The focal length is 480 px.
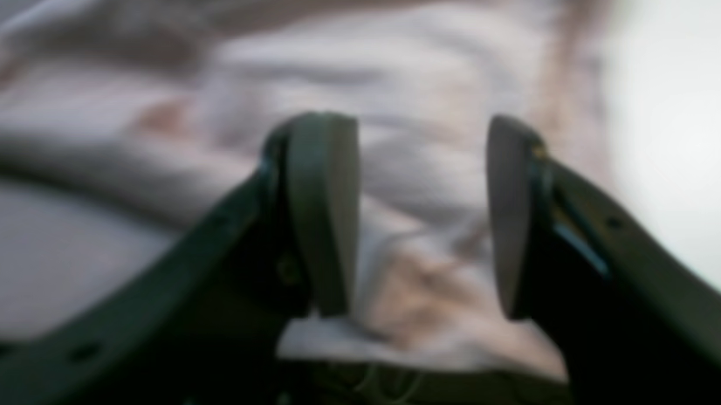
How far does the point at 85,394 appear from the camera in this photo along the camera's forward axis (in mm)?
54

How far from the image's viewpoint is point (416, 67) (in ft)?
0.656

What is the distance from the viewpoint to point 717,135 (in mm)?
182

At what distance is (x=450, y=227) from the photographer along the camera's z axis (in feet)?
0.608

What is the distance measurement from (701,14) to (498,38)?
9.2 cm

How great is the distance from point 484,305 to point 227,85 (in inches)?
5.43

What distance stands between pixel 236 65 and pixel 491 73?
0.354ft

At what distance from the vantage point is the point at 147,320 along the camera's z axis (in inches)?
2.55

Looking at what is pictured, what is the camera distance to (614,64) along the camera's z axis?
0.629 feet

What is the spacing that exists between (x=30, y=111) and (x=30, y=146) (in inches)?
0.79

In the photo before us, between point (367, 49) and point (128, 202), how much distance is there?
0.109 m

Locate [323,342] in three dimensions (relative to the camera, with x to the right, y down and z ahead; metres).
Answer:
(-0.013, 0.052, 0.183)

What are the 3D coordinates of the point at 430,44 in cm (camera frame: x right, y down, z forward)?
(3.0, -6.8, 20.1)

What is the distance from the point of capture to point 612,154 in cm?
18.6

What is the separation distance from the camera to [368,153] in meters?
0.193

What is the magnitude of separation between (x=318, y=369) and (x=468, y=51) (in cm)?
14.2

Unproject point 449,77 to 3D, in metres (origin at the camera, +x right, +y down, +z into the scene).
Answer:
(0.038, -0.053, 0.198)

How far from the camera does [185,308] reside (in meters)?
0.068
